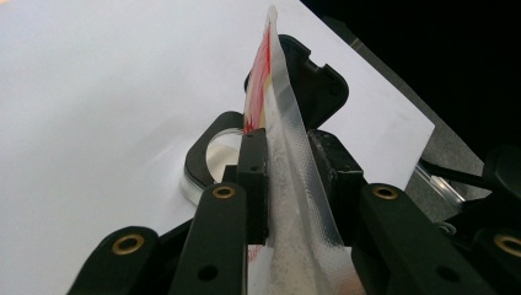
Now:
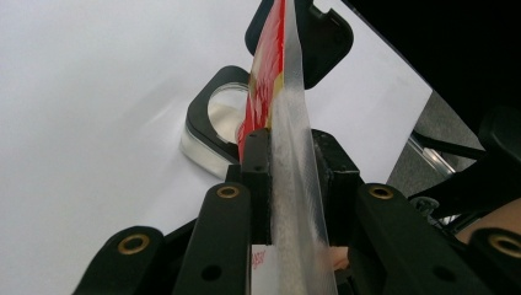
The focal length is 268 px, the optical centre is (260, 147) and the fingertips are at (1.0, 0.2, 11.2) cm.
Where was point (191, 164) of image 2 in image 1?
[189, 205]
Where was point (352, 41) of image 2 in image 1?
[347, 94]
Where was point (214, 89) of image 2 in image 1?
[213, 134]
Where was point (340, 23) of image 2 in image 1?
[336, 78]
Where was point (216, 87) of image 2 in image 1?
[216, 133]
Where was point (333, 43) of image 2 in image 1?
[329, 94]
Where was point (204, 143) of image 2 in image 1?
[201, 189]
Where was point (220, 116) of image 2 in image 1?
[219, 159]
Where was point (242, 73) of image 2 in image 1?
[240, 117]
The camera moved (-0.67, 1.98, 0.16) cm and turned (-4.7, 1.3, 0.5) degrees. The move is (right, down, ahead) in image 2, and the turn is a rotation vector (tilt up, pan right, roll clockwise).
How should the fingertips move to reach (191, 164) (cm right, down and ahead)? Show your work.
Match in image 1: (189, 205)
Lens distortion: small
Corrected for the turn = (189, 205) rotated by (4.7, -1.3, -0.5) degrees = (184, 183)
Parallax in y = 183 - 164 = 19 px
Pixels from centre = 183 - 147 = 36 px
Depth = (focal length * move down - pixels from centre * move ahead) / parallax = (268 * 1.98 - 36 * 0.16) / 19 = (530.64 - 5.76) / 19 = 524.88 / 19 = 27.6 cm
Right of the camera = (x - centre x) * depth / focal length = (191 - 260) * 27.6 / 268 = -7.1 cm
Down from the camera = (y - centre y) * depth / focal length = (164 - 147) * 27.6 / 268 = 1.8 cm
From the fingertips = (right, down, depth) - fingertips = (-7.1, 1.8, 27.6) - (1.0, 0.2, 11.2) = (-8.1, 1.6, 16.4) cm
Is that point where the fingertips would close? no
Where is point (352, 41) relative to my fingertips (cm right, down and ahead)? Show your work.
Match in image 1: (347, 94)
Lens distortion: small
Corrected for the turn = (347, 94) rotated by (4.7, -1.3, -0.5) degrees = (341, 70)
Parallax in y = 70 - 41 = 29 px
Pixels from centre = 70 - 147 = -77 px
Depth = (focal length * move down - pixels from centre * move ahead) / parallax = (268 * 1.98 - (-77) * 0.16) / 29 = (530.64 - (-12.32)) / 29 = 542.96 / 29 = 18.7 cm
Right of the camera = (x - centre x) * depth / focal length = (352 - 260) * 18.7 / 268 = 6.4 cm
Down from the camera = (y - centre y) * depth / focal length = (41 - 147) * 18.7 / 268 = -7.4 cm
From the fingertips = (right, down, depth) - fingertips = (6.4, -7.4, 18.7) - (1.0, 0.2, 11.2) = (5.4, -7.6, 7.5) cm
Is that point where the fingertips would close? no
